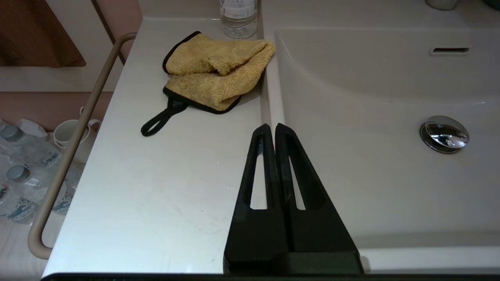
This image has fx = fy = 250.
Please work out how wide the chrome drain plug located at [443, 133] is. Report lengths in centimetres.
6.6 cm
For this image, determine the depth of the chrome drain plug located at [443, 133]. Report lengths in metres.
0.397 m
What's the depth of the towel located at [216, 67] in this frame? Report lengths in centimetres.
32.2 cm
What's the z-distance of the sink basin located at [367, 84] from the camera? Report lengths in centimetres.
45.6 cm
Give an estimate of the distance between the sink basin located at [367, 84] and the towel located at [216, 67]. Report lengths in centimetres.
28.9 cm
